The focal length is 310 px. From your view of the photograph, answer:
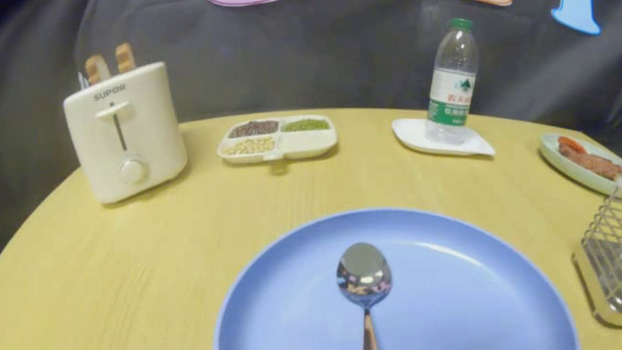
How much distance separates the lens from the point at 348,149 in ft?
1.385

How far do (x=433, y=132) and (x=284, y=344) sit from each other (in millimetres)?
396

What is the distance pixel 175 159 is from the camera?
0.351 metres

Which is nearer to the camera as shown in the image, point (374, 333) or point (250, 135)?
point (374, 333)

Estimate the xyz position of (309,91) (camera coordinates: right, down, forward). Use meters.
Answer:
(-0.013, -0.217, 0.695)

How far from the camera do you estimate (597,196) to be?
315 millimetres

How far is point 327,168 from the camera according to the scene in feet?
1.200

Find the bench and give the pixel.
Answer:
[87,320]

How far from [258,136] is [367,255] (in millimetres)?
281

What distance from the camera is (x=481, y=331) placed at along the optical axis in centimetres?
14.1

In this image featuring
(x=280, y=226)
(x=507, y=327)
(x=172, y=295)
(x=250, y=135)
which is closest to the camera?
(x=507, y=327)

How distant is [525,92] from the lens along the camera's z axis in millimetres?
646

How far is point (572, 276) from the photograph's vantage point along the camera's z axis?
0.180 metres

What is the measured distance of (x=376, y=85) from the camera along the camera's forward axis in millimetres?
681

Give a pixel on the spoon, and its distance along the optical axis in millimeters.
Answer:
[370,349], 132 millimeters

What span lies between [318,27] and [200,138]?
0.365 meters

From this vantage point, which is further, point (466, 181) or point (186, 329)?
point (466, 181)

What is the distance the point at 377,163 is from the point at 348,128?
5.91 inches

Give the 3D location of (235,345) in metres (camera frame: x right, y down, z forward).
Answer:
(-0.045, 0.097, 0.139)

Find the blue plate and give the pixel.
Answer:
(491, 320)
